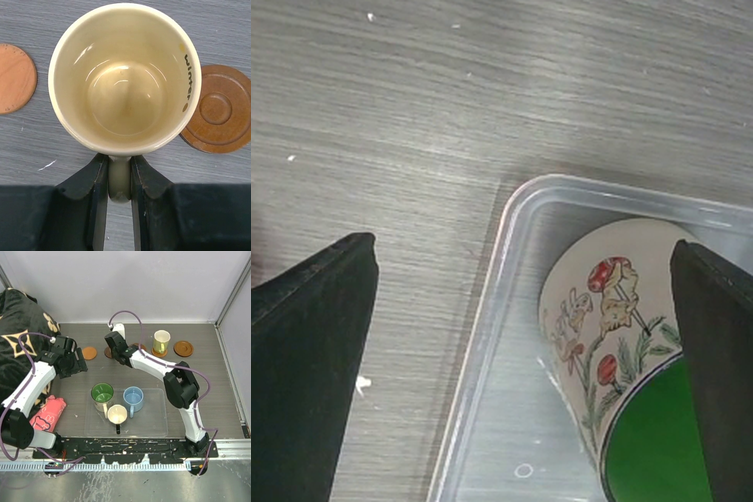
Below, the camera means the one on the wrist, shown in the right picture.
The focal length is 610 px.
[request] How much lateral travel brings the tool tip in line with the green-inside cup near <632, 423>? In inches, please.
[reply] Right by 1.5 inches.
